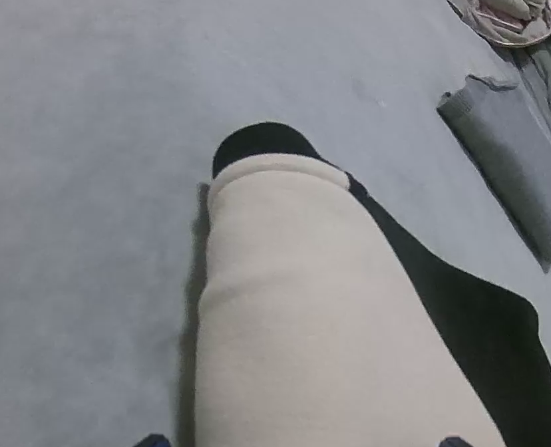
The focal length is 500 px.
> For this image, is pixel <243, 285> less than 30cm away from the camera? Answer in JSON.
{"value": true}
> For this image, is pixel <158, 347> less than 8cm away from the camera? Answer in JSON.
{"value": false}
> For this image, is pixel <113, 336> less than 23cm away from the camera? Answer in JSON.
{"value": true}
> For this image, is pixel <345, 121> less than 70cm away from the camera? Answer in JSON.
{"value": true}
